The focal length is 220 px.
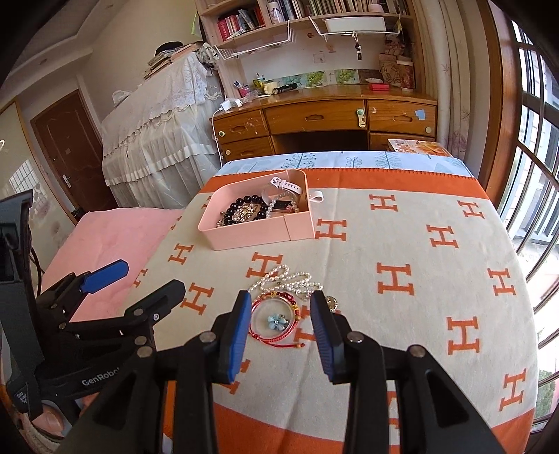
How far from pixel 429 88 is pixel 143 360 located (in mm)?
1226

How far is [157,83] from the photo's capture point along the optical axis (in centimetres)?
100.3

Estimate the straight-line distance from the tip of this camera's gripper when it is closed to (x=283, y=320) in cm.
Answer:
10.0

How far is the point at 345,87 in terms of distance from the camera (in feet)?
3.17

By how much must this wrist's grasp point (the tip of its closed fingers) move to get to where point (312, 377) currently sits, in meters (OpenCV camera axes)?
(0.031, 0.099, 0.049)

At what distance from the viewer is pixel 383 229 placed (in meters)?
0.28

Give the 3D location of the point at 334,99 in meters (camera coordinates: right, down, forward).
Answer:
(0.241, -0.625, 0.773)

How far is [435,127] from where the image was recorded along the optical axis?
2.185 ft

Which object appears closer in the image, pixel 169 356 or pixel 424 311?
pixel 169 356

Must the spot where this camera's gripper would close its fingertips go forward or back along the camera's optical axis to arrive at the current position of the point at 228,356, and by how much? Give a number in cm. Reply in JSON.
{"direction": "back", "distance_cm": 6.0}

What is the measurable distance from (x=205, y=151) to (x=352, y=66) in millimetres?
1100

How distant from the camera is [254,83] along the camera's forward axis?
118.0cm

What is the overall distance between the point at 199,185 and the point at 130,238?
660mm

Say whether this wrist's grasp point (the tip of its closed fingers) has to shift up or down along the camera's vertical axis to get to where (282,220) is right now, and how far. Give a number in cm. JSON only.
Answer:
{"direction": "up", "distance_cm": 6.4}

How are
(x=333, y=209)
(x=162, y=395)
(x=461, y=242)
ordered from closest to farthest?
(x=162, y=395) < (x=461, y=242) < (x=333, y=209)

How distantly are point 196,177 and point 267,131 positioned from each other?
1.788ft

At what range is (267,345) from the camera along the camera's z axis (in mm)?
214

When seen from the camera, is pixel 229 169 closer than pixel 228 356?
No

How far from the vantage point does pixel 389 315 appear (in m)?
0.20

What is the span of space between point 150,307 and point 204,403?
3.69 inches

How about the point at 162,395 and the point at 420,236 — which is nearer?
the point at 162,395

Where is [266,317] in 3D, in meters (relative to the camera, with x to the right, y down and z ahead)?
(-0.017, 0.090, 0.239)

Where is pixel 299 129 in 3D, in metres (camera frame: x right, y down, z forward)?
(0.096, -0.547, 0.947)

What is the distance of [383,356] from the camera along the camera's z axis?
6.3cm

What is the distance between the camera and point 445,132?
647mm

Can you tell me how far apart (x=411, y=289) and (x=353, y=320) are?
8.0 centimetres

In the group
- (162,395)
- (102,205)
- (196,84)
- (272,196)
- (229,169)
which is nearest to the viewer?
(162,395)
